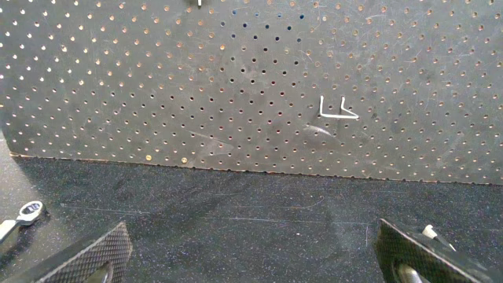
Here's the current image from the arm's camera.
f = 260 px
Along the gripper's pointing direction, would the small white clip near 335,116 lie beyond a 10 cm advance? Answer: Yes.
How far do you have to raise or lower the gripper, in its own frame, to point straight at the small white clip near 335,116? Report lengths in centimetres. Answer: The TCP, moving up or down in gripper coordinates to center on the small white clip near 335,116, needs to go 4.3 cm down.
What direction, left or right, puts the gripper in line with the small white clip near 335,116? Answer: In the photo, the small white clip near 335,116 is found to the right of the gripper.
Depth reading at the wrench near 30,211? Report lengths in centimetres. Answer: The depth of the wrench near 30,211 is 28.8 cm.
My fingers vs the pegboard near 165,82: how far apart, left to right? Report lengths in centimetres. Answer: In the left-right direction, the pegboard near 165,82 is displaced from the claw by 12.0 cm to the left.
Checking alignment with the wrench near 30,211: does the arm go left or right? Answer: In the photo, the wrench near 30,211 is found to the left of the gripper.
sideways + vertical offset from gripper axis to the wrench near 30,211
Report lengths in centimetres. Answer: The alignment correction needed for the wrench near 30,211 in the gripper frame is 25.6 cm to the left and 12.5 cm down.
